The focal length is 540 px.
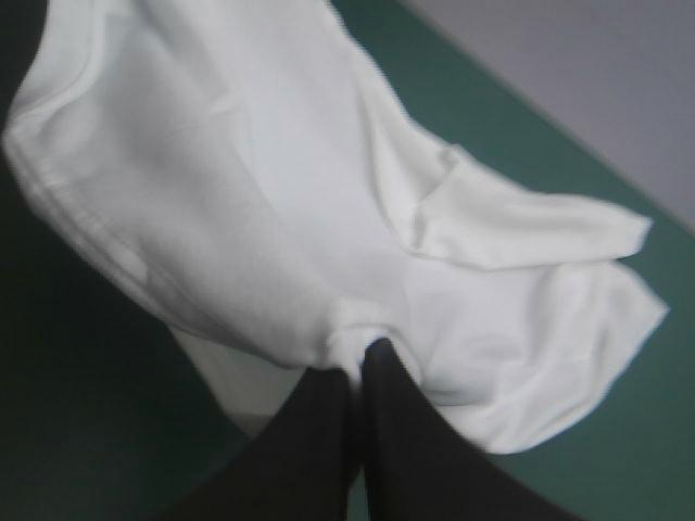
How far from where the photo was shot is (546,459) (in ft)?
1.44

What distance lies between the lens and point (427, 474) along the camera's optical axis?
0.07m

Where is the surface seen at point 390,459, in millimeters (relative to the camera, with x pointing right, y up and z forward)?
(6, -30, 73)

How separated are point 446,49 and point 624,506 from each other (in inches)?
18.78

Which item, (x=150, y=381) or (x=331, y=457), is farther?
(x=150, y=381)

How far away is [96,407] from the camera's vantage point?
35.0cm

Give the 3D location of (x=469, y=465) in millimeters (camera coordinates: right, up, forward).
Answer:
(16, -30, 71)

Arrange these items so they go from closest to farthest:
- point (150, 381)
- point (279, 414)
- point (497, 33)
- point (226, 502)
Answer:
point (226, 502), point (279, 414), point (150, 381), point (497, 33)

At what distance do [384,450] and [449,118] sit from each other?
0.52m

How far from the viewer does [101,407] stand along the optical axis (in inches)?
13.83

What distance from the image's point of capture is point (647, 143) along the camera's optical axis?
65.8cm

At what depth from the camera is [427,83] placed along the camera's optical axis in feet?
1.89

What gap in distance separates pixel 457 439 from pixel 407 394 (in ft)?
0.05

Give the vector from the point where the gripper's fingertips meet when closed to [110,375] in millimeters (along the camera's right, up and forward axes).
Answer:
(-159, -61, 238)

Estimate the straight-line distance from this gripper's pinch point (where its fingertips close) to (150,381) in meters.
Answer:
0.28

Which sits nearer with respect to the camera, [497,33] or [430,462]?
[430,462]

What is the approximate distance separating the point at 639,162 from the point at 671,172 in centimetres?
4.8

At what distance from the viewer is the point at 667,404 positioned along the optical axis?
0.50m

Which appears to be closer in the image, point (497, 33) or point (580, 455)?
point (580, 455)

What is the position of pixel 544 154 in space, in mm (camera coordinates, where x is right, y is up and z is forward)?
(217, 89, 591)

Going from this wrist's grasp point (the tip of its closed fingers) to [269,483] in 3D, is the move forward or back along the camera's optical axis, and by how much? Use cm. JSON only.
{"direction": "back", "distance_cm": 5.6}

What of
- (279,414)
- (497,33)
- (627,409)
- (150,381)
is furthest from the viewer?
(497,33)

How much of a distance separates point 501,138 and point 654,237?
7.83 inches

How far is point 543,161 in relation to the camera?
0.59 metres

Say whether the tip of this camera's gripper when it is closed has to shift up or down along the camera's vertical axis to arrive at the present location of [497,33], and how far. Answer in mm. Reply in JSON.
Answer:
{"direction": "up", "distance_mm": 276}

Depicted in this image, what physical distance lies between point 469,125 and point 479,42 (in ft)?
0.42

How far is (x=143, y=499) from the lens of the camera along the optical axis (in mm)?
338
